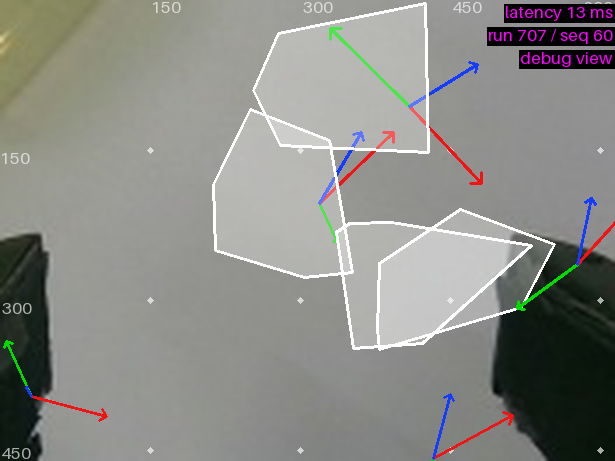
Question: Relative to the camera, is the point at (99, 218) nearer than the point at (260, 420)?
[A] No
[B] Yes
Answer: A

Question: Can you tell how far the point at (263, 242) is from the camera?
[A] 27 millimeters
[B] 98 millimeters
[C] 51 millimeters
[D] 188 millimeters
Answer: D

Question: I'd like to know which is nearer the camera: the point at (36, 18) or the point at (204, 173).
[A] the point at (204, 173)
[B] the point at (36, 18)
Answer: A

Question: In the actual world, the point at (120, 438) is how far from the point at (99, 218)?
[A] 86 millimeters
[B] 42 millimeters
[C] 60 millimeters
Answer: C

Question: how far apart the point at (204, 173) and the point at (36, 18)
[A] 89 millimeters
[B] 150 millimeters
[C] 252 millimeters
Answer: A

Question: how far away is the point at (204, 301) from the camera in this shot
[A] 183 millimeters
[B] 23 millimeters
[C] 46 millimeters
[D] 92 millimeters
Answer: A

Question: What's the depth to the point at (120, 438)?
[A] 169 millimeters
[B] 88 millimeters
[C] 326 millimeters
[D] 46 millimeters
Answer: A

